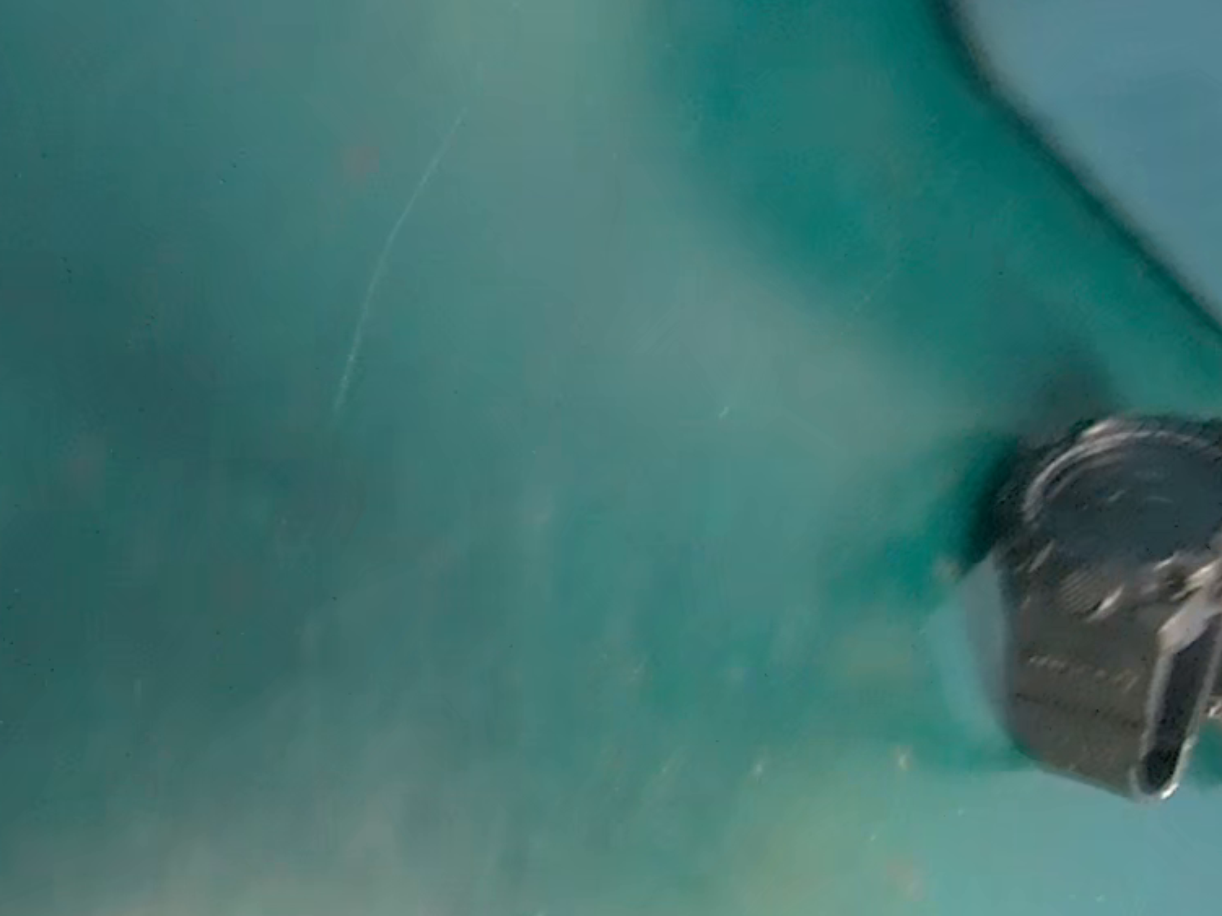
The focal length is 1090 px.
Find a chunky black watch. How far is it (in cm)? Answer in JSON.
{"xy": [1146, 513], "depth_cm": 21.2}
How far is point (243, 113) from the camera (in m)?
0.140
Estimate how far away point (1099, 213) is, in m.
0.253
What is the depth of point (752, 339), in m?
0.192
